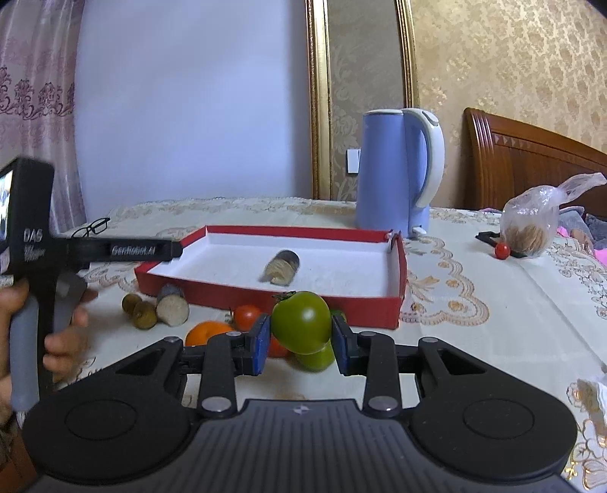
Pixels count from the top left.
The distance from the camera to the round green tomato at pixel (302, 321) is 131 millimeters.
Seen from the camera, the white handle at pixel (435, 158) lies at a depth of 389 millimeters.
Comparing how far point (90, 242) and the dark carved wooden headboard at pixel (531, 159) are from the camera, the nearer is point (90, 242).
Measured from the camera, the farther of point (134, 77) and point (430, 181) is point (134, 77).
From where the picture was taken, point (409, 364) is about 87 millimeters away.
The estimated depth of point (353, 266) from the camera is 380 millimeters.
